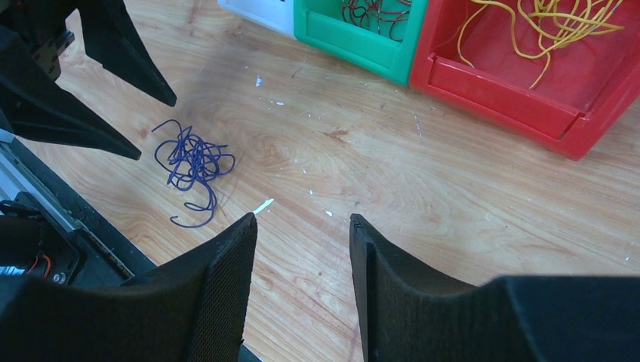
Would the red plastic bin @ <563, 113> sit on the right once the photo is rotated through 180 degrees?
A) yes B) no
B
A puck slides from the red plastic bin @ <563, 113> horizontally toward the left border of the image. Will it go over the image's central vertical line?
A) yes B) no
A
